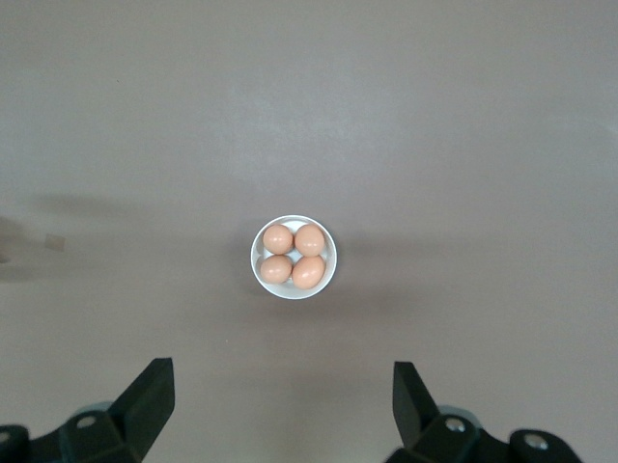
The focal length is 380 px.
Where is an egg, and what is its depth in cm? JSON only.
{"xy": [310, 236], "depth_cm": 51.0}
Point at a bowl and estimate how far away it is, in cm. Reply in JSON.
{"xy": [286, 289], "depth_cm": 53.2}
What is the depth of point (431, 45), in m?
0.520
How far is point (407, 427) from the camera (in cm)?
12.5
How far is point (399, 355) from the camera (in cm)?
58.9
